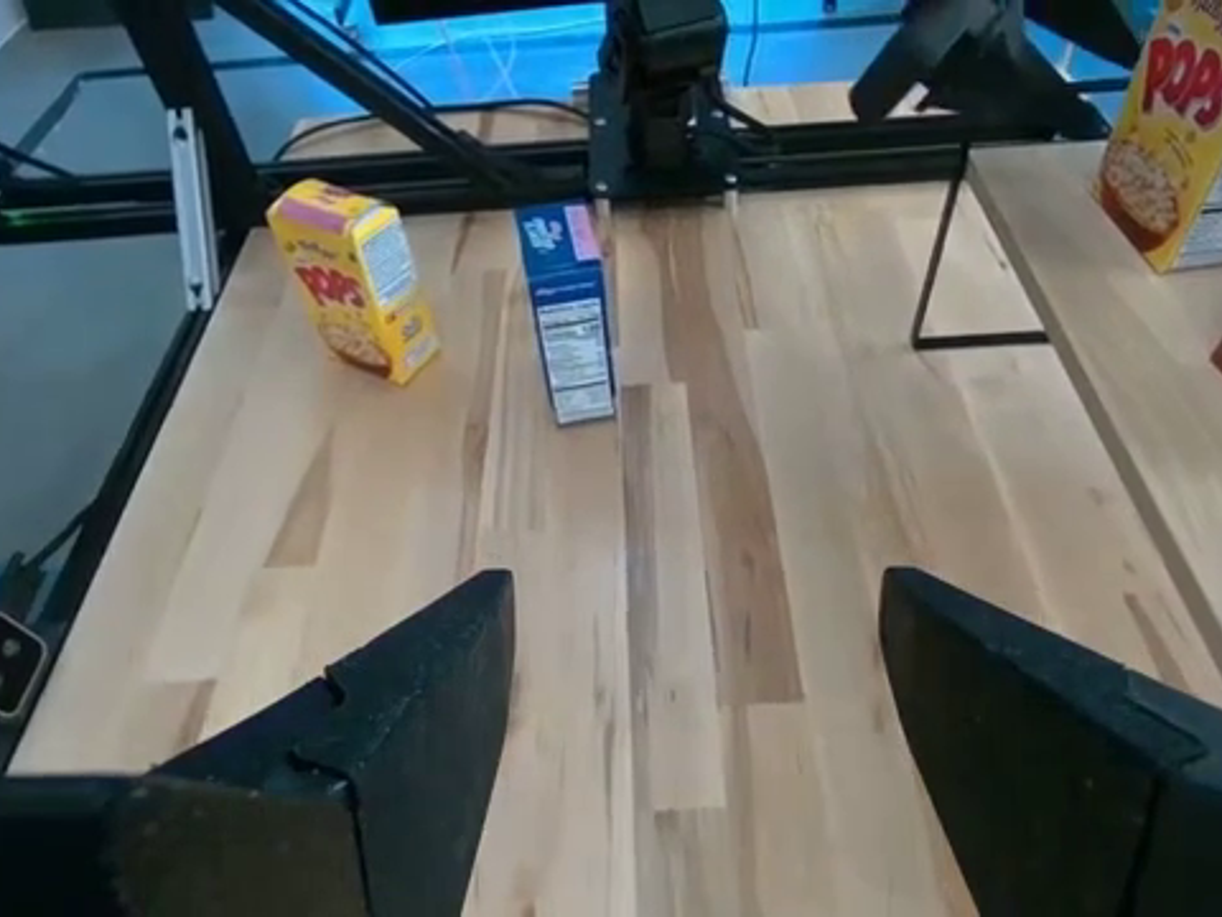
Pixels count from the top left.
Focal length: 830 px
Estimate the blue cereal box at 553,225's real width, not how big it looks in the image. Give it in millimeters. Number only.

42

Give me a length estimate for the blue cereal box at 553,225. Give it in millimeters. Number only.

134

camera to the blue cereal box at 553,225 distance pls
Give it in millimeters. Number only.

479

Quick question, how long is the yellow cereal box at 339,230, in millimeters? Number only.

139

